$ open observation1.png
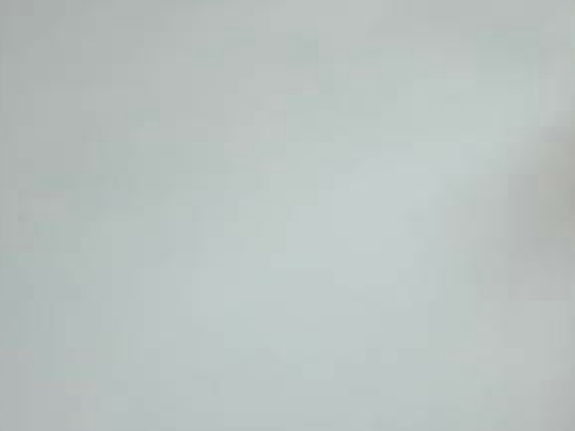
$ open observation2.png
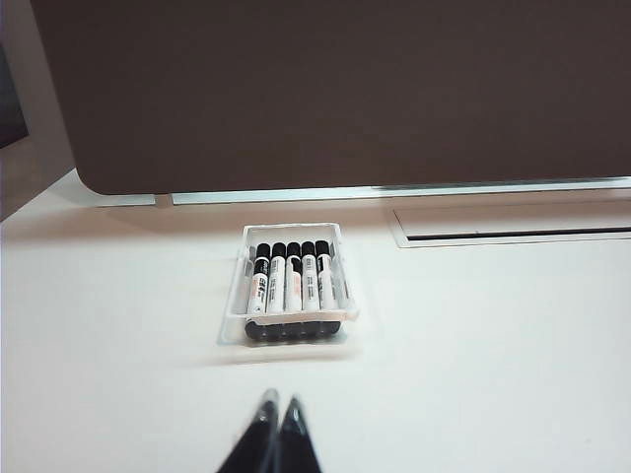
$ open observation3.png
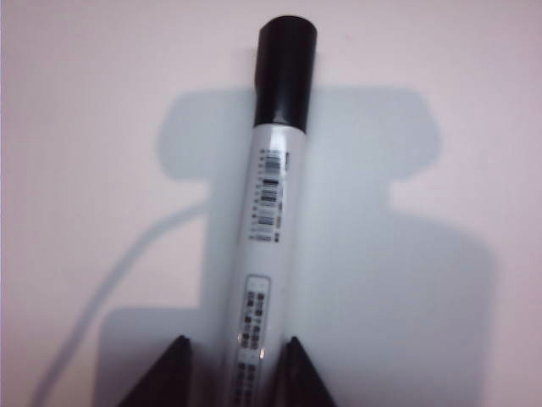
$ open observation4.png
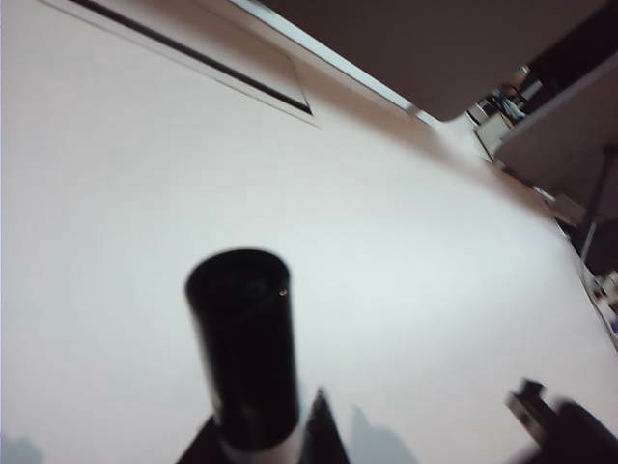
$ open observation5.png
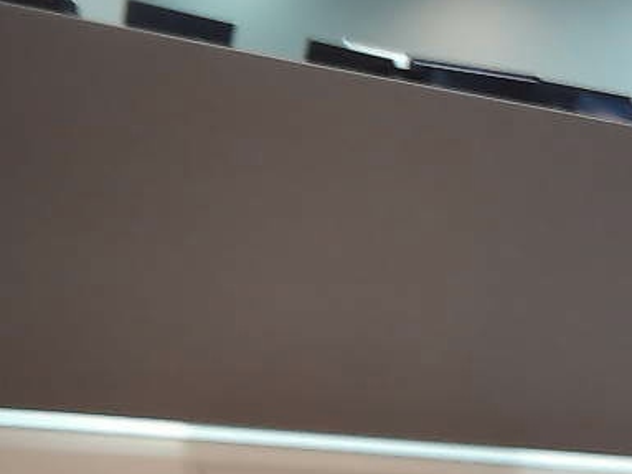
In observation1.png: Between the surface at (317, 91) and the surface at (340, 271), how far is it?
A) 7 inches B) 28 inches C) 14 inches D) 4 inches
D
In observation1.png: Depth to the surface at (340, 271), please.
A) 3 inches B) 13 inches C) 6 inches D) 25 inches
B
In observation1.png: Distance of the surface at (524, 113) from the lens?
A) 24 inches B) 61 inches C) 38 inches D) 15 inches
D
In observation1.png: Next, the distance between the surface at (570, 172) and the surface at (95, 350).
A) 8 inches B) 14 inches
A
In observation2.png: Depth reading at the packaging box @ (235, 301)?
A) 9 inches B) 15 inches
B
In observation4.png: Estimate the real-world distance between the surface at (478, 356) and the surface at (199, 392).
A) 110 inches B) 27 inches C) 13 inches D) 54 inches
C
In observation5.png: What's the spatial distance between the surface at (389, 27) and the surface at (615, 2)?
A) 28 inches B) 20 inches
A
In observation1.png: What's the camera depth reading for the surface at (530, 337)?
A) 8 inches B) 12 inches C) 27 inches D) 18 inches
B
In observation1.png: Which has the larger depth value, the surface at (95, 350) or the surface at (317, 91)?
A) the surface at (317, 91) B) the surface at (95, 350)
A
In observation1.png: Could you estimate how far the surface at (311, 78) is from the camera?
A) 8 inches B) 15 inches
B
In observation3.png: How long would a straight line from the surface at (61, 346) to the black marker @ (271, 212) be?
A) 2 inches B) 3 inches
B
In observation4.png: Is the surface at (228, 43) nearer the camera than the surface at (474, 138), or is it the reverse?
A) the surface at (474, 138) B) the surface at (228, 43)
B
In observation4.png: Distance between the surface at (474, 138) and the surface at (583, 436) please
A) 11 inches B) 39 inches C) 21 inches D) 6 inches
B
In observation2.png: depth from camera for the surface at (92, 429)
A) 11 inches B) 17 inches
A
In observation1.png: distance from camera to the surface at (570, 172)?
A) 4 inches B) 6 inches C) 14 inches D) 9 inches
C
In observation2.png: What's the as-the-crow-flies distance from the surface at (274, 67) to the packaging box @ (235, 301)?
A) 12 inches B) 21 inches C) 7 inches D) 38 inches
A
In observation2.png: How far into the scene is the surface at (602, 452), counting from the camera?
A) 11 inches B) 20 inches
A
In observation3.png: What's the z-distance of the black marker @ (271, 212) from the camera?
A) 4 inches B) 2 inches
A
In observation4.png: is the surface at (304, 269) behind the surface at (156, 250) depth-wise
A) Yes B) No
A
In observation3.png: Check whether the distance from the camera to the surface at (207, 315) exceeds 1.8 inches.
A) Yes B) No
A
